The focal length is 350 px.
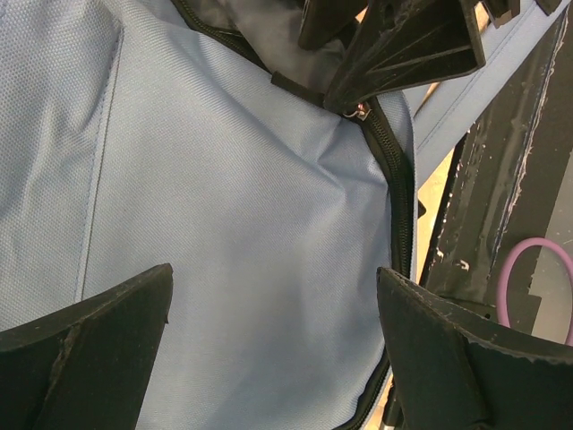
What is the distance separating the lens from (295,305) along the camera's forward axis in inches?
8.45

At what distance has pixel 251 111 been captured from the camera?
7.64 inches

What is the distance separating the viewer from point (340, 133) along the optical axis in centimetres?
21.6

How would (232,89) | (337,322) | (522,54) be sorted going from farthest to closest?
(522,54) → (337,322) → (232,89)

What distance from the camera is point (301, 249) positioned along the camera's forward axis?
0.212 metres

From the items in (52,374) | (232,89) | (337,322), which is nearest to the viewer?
(52,374)

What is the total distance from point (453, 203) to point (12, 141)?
31.1cm

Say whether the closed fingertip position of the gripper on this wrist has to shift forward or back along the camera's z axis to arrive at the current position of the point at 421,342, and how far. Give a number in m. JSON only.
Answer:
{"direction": "back", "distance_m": 0.049}

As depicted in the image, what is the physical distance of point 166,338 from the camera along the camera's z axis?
19.6cm

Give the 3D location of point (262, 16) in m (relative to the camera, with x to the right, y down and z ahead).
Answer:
(-0.018, -0.125, 0.214)

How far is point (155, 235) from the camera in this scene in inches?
7.14

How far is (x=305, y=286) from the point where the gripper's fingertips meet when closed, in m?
0.071

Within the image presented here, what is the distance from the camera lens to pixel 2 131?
140 mm

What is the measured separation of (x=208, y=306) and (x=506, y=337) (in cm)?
15.7

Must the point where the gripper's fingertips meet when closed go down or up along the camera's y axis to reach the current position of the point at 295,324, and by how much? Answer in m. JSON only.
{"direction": "down", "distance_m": 0.042}

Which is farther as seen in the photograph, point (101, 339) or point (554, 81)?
point (554, 81)

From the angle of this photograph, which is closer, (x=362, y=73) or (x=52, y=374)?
(x=52, y=374)

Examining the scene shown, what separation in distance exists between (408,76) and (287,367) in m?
0.182

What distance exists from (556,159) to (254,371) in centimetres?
32.8

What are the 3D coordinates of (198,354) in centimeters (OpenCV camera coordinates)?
(-5.5, 8.0, 20.3)

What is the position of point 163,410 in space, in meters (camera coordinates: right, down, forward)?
(-0.075, 0.113, 0.202)

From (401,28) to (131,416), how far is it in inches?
6.99

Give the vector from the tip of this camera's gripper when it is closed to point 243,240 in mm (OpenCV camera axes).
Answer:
(-20, -11, 52)

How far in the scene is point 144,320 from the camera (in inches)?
4.71

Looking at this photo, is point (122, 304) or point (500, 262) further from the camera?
point (500, 262)

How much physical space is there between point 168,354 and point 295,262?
0.294 feet

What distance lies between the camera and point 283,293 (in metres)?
0.212
